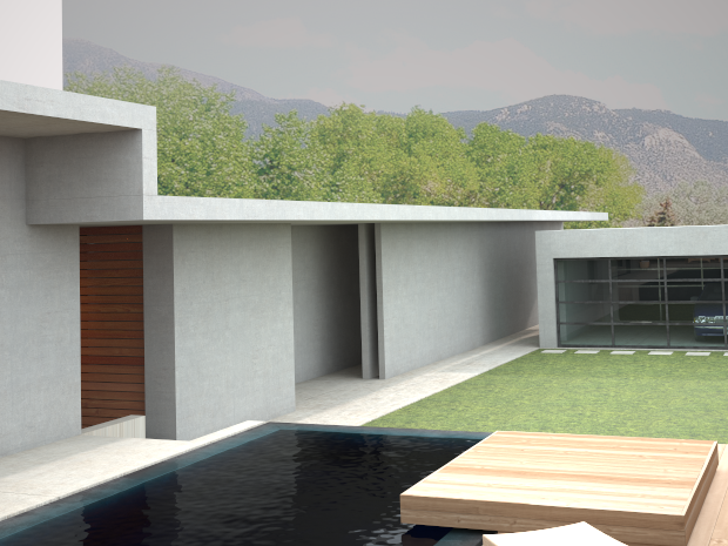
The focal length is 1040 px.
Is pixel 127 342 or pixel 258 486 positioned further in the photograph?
pixel 127 342

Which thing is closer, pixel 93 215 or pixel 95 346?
pixel 93 215

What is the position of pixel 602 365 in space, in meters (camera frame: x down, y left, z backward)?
(1.87, -4.87, -21.39)

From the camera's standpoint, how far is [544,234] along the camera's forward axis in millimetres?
24783

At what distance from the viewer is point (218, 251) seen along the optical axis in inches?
575

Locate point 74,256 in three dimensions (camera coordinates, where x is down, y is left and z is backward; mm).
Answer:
(-192, 3261, -11783)

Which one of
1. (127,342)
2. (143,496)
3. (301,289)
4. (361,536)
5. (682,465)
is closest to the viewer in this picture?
(361,536)

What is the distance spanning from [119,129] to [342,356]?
11996mm

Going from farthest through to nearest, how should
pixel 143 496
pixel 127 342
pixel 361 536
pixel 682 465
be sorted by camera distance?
pixel 127 342 > pixel 143 496 > pixel 682 465 > pixel 361 536

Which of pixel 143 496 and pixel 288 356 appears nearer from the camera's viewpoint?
pixel 143 496

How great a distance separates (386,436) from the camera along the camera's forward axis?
37.0 feet

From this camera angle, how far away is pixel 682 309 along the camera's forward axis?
77.9ft

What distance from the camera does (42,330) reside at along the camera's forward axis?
11330 mm

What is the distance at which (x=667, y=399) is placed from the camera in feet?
55.2

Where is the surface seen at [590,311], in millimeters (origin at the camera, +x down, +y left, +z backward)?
(898, -5324, -24602)

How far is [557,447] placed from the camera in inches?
362

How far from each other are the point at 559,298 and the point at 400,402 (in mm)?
8743

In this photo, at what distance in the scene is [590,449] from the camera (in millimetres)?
9097

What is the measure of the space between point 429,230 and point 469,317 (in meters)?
3.31

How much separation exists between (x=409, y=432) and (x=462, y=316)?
13.1 m

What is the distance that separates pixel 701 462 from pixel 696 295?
15.9 m

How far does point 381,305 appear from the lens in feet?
65.8

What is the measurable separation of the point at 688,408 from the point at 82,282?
9137 millimetres
